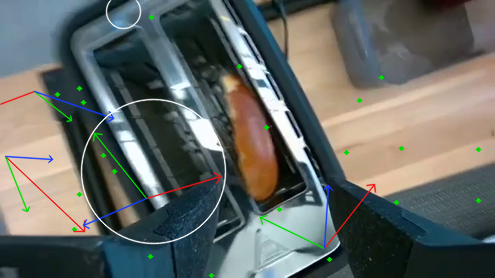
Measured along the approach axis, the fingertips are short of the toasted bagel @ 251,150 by four centimetres.
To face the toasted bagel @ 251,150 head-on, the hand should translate one centimetre left and zero centimetres up.
